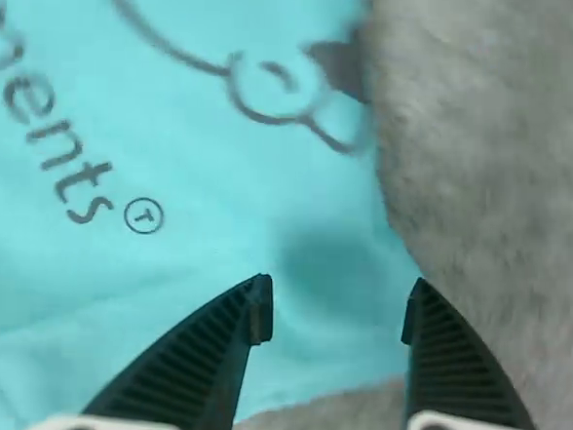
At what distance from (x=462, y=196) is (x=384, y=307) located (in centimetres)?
5.2

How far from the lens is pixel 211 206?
158mm

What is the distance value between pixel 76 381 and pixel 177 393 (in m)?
0.104

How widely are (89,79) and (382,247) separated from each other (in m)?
0.114

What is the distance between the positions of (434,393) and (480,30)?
0.126m

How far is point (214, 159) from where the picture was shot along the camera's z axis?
6.08 inches

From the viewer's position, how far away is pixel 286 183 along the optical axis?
158mm

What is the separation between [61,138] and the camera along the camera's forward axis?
0.149 meters

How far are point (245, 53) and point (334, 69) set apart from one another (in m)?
0.031

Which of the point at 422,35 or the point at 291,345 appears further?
the point at 291,345

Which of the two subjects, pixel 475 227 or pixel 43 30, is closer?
pixel 43 30

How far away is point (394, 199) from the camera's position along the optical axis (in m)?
0.163

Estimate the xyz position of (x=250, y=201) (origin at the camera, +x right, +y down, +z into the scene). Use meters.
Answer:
(-0.013, -0.005, 0.159)

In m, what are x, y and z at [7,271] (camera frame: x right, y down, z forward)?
(-0.097, 0.020, 0.157)

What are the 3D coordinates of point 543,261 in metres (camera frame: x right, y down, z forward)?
(0.103, 0.019, 0.173)

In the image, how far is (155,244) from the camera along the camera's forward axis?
0.524 ft

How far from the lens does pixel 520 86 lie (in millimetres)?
157

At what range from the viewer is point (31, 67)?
143 mm

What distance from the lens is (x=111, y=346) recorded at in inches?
6.56
